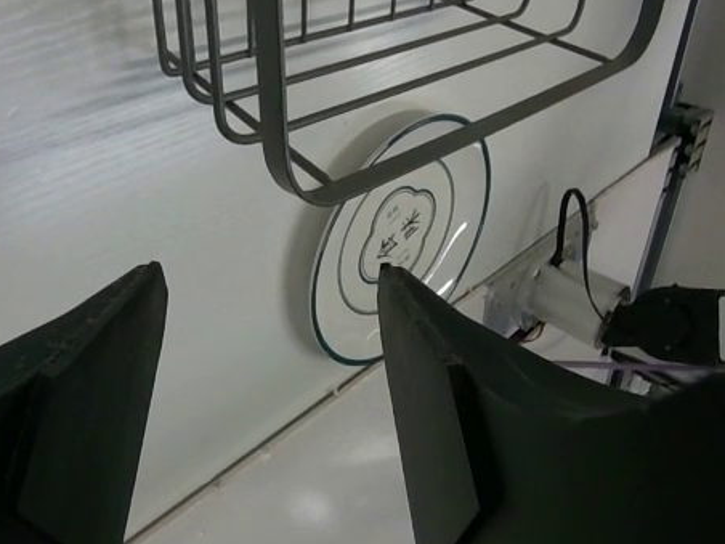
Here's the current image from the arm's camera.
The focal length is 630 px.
What is the depth gap between the gripper fingertips and the plate at (421, 222), along the approach direction only? Give it in m. Number only.
=> 0.190
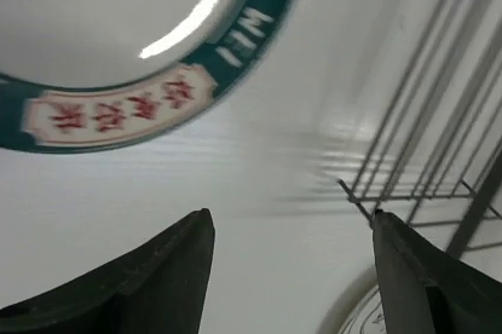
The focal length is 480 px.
What is the depth gap between the gripper fingertips and the plate at (98, 3), along the approach direction only? Give it in m. Number only.
=> 0.082
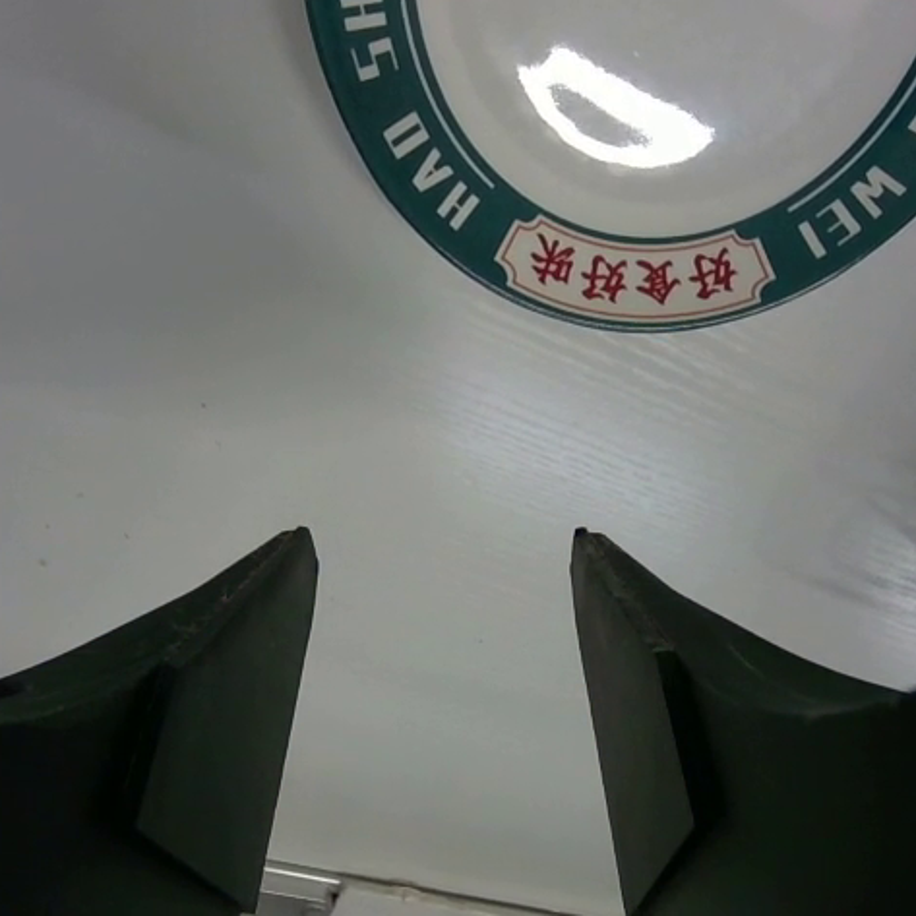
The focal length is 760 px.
What is the depth gap between the gripper fingertips and the plate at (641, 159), along the approach direction only? Give it in m. Number only.
=> 0.110
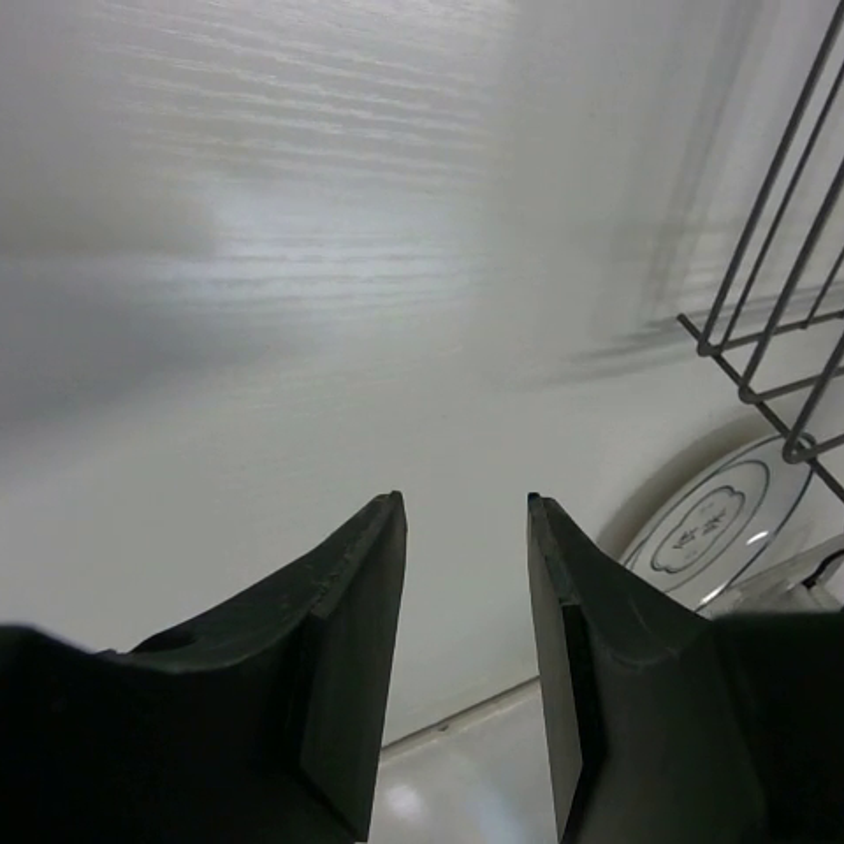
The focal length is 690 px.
What is the depth gap between the gripper fingertips and the plate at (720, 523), along the approach direction only? Give it in m. Number only.
=> 0.156
